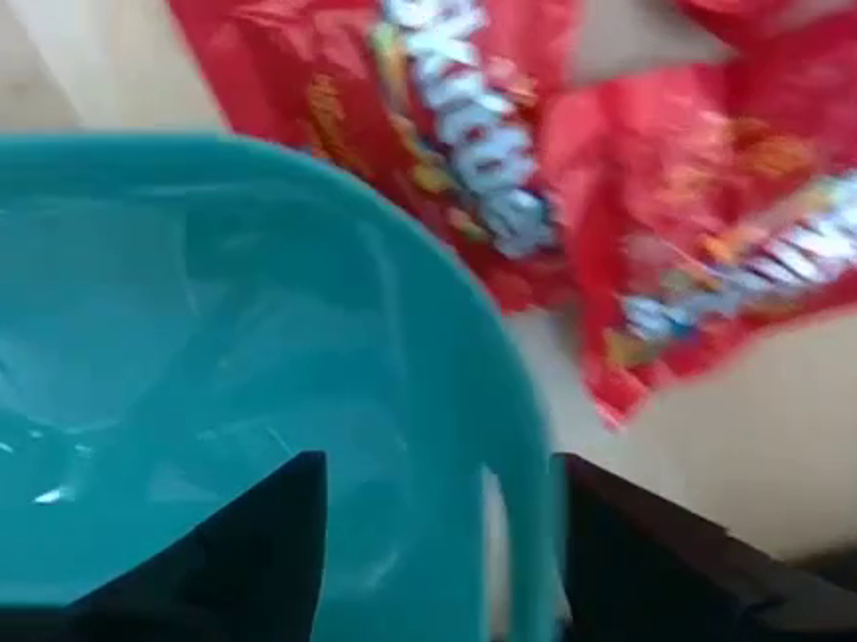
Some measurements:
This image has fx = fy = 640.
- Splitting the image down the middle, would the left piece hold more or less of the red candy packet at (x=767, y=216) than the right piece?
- Less
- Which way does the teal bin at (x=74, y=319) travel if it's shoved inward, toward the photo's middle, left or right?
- Right
